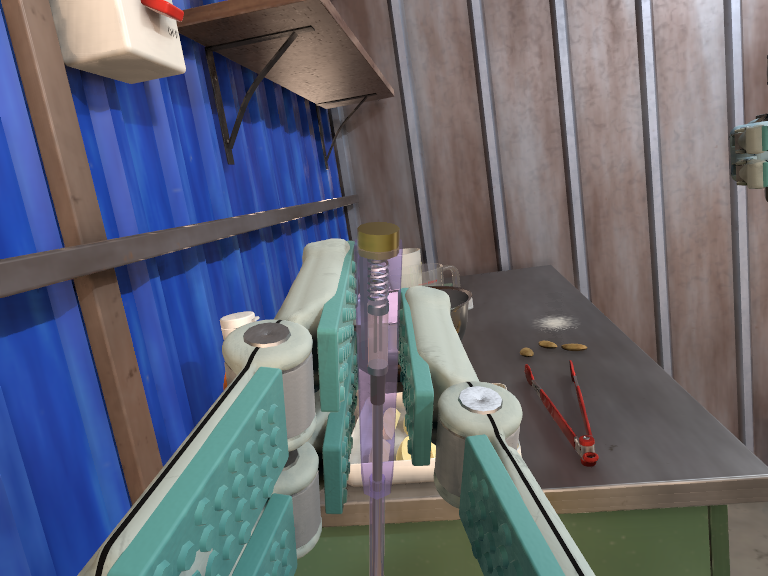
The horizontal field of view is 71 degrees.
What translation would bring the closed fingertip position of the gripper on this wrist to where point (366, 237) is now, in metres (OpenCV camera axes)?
(-0.002, -0.027, -0.006)

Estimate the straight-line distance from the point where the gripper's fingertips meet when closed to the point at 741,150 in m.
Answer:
0.44

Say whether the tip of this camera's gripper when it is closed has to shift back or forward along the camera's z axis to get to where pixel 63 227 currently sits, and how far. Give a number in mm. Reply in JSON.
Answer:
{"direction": "forward", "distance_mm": 380}

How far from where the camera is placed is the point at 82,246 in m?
0.47

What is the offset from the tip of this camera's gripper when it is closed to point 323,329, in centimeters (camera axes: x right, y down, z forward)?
(-0.9, -0.8, -3.7)

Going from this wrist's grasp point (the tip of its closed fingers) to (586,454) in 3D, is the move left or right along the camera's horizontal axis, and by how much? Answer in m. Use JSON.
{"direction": "right", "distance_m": 0.216}

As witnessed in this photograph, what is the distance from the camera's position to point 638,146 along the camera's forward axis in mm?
1670

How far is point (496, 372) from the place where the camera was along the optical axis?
2.923ft

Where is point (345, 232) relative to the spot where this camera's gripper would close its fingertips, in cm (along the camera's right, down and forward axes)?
(-12.5, -19.7, 164.7)

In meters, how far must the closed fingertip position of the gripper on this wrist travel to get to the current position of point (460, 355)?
0.03

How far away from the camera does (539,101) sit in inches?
66.17

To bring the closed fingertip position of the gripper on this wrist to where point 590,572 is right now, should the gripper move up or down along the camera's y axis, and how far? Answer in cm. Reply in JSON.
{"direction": "down", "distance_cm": 2.2}

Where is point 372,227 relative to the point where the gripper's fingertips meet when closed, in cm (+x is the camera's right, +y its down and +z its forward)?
(-0.1, -2.9, -0.3)

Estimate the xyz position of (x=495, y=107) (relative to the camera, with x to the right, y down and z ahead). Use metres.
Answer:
(0.350, -0.566, 1.701)

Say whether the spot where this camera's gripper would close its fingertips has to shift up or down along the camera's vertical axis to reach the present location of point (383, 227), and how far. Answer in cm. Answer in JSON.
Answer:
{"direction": "up", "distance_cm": 2.9}

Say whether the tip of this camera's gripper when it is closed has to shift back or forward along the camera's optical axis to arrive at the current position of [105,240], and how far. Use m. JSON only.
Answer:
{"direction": "forward", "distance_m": 0.390}

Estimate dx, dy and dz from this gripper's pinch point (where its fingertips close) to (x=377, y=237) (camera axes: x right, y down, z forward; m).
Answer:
(0.000, -0.027, -0.007)
